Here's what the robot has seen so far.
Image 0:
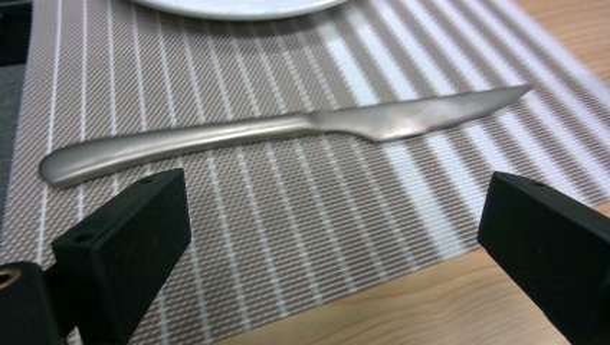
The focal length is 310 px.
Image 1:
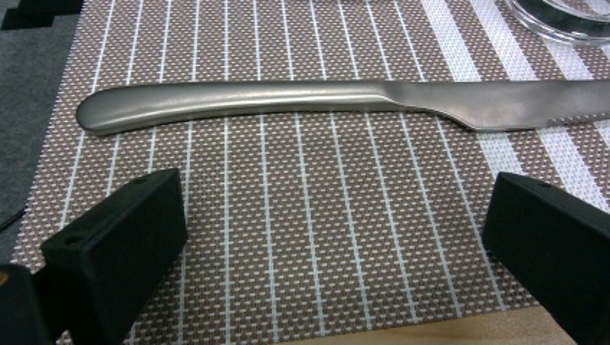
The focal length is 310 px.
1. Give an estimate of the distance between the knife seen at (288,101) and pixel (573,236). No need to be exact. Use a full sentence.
A straight line from the knife seen at (288,101) to pixel (573,236) would be 9cm long.
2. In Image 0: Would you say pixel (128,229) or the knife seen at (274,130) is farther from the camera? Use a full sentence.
Comparing pixel (128,229) with the knife seen at (274,130), the object at greater depth is the knife seen at (274,130).
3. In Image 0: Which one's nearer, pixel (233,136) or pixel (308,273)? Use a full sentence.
Of pixel (233,136) and pixel (308,273), nearest the camera position is pixel (308,273).
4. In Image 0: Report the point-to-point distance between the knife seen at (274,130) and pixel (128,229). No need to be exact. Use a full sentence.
A string stretched from the knife seen at (274,130) to pixel (128,229) would measure 8cm.
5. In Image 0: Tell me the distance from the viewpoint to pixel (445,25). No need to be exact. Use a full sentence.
From the lens, pixel (445,25) is about 20cm away.
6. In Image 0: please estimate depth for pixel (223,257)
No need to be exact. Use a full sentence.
Pixel (223,257) sits 11cm from the camera.
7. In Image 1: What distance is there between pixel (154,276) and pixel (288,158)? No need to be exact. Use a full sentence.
Pixel (154,276) and pixel (288,158) are 5cm apart.
